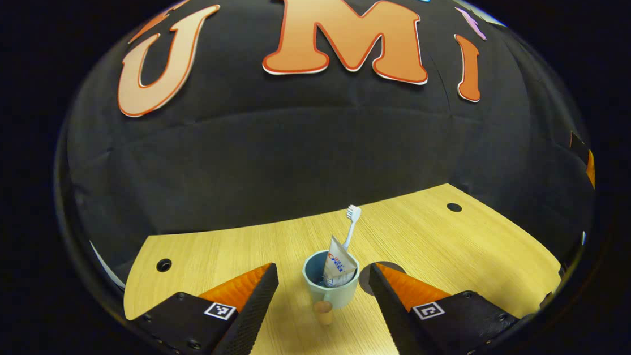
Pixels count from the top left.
Looking through the camera, the surface at column 390, row 178 is about 51.7cm away.
The Euclidean distance from the surface at column 398, row 116 to the surface at column 215, row 66 measures 44.6cm.
Of the two, the surface at column 226, row 260 and the surface at column 315, row 71, the farther is the surface at column 226, row 260.
The surface at column 226, row 260 and the surface at column 390, row 178 sit about 52.8cm from each other.
